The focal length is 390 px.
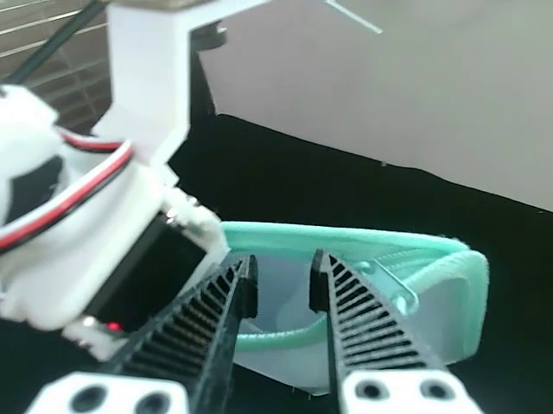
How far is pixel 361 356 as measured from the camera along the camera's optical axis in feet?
0.29

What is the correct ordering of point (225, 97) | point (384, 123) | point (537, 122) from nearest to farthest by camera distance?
point (537, 122) < point (384, 123) < point (225, 97)

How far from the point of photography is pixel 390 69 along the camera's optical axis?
2.057 ft

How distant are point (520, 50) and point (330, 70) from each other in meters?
0.30

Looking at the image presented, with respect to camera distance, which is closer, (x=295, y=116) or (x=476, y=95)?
(x=476, y=95)

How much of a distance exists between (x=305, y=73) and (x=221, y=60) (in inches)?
9.43

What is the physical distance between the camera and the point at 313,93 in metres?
0.76

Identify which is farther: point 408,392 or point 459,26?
point 459,26

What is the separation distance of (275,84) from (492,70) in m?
0.42

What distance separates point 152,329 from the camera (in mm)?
93

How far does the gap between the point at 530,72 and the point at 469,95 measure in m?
0.08

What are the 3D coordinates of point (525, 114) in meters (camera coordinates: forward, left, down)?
(0.530, -0.325, -0.126)

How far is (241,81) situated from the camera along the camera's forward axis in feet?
2.86

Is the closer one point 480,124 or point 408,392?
point 408,392

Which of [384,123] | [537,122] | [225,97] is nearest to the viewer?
[537,122]

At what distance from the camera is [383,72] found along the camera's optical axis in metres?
0.64

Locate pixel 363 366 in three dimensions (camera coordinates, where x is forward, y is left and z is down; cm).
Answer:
(8.6, -1.7, 3.5)

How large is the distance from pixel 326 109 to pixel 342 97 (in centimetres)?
5.1

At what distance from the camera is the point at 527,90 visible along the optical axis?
1.686ft

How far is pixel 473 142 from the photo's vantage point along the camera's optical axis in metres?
0.60

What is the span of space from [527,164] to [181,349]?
23.93 inches

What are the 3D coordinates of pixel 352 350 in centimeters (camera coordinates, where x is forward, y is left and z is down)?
(9.0, -1.5, 3.3)

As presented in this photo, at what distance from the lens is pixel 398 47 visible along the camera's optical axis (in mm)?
599
